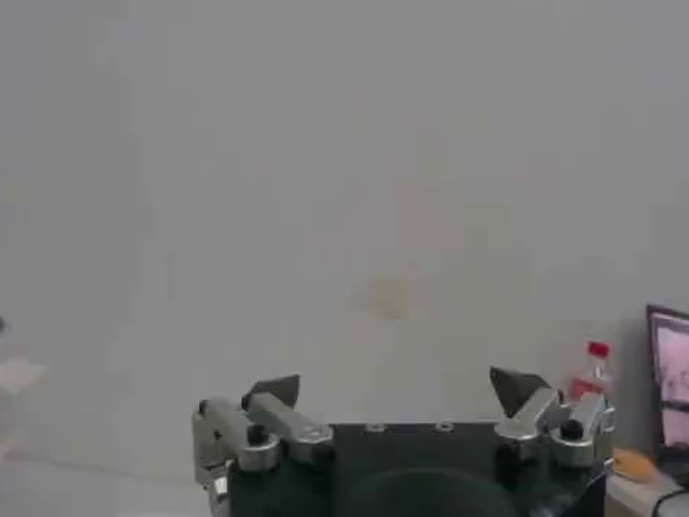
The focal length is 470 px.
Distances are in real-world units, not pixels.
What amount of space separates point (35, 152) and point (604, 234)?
875 mm

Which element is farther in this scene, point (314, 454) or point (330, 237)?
point (330, 237)

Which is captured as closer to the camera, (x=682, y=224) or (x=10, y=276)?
(x=10, y=276)

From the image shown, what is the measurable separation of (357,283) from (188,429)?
323 mm

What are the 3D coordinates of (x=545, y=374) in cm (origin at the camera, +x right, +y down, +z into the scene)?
(33.4, 19.3, 75.5)

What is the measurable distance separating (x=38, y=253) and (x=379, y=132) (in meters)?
0.510

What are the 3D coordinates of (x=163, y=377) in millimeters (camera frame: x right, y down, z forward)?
(-256, 170, 686)

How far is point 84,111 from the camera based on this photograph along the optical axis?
2.221 ft

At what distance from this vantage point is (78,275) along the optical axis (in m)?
0.676

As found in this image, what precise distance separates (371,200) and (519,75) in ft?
1.029

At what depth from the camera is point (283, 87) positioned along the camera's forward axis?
0.700m

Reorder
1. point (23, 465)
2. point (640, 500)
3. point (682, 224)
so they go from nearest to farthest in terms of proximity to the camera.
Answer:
point (640, 500) < point (23, 465) < point (682, 224)

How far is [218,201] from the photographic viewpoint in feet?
2.277

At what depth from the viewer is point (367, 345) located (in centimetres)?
71.8

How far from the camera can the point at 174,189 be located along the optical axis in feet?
2.258

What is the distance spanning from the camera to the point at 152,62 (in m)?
0.682

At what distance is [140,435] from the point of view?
2.232 feet

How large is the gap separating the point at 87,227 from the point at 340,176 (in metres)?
0.362

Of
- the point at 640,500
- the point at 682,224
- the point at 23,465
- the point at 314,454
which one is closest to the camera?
the point at 314,454

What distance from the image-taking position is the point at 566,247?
758mm

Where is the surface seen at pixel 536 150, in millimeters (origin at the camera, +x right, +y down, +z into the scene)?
(313, -175, 748)

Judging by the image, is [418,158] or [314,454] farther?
[418,158]

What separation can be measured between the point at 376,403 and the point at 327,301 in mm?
176
